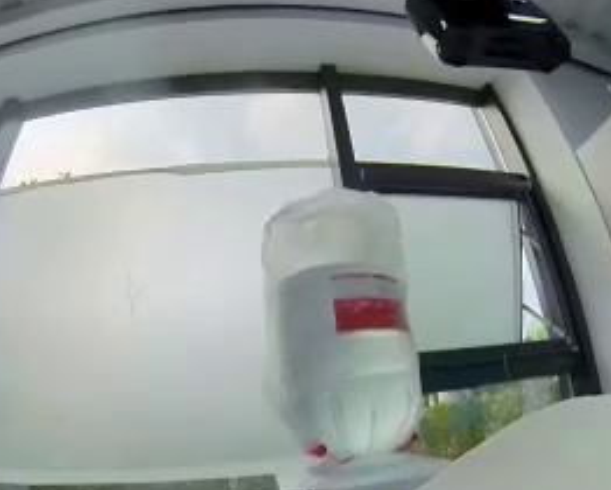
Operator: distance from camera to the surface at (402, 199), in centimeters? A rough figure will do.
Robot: 154 centimeters
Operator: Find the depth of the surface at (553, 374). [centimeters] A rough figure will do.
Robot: 117 centimeters
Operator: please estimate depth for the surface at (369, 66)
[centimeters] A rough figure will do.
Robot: 178 centimeters
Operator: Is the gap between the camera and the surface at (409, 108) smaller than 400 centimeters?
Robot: yes
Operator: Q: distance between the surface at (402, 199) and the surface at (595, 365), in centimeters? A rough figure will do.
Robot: 107 centimeters
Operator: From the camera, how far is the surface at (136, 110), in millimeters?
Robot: 1681 millimeters
